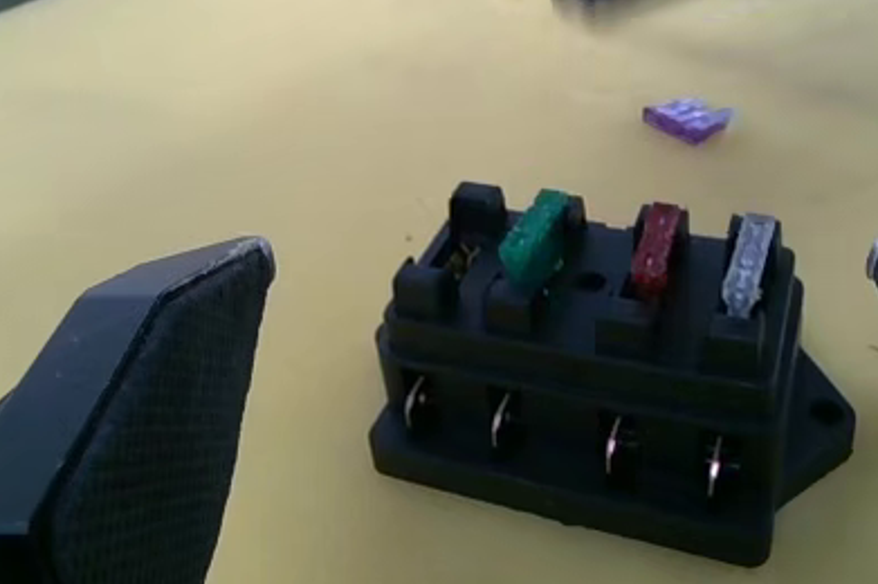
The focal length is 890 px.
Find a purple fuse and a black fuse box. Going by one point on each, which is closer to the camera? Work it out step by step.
Purple fuse: pixel (688, 122), depth ≈ 23.7 cm
Black fuse box: pixel (591, 380), depth ≈ 13.6 cm
Depths: 13.6 < 23.7
Closer to the camera: black fuse box
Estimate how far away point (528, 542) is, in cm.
14.2
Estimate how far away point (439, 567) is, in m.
0.139
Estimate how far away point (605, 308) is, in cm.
13.6
